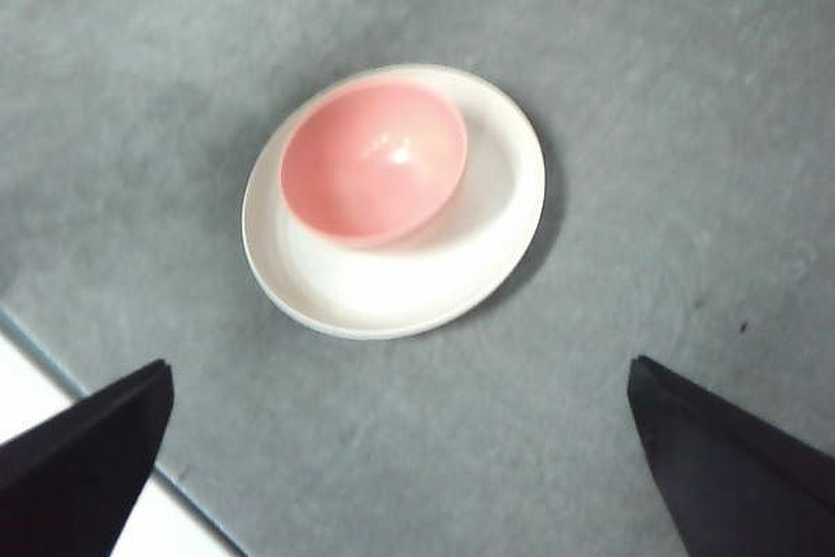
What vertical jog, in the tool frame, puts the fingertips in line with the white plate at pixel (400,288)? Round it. Down by 0.11 m
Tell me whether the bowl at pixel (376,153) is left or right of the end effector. Left
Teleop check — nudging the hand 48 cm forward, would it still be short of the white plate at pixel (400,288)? No
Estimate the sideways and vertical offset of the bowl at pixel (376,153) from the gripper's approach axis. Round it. Left by 0.02 m, down by 0.04 m
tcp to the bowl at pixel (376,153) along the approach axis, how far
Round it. Around 0.32 m
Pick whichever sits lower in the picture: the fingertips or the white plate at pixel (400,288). The fingertips
